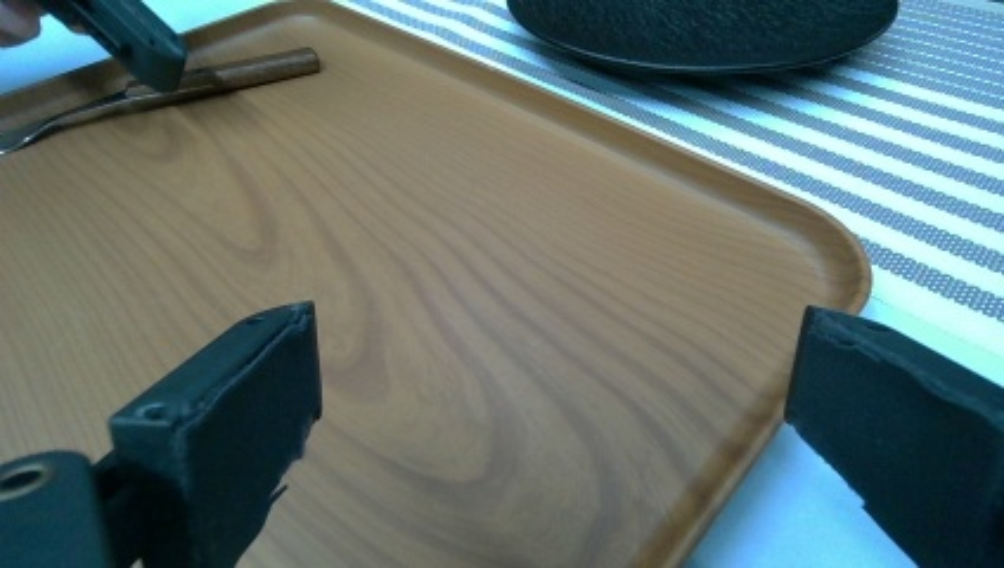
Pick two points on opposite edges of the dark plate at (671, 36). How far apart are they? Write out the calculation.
Real span ~ 16.0 cm
Opposite edges: (538, 36), (877, 36)
Span in pixels = 877 - 538 = 339 px
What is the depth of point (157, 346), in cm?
16.9
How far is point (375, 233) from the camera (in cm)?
19.9
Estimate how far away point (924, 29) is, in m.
0.29
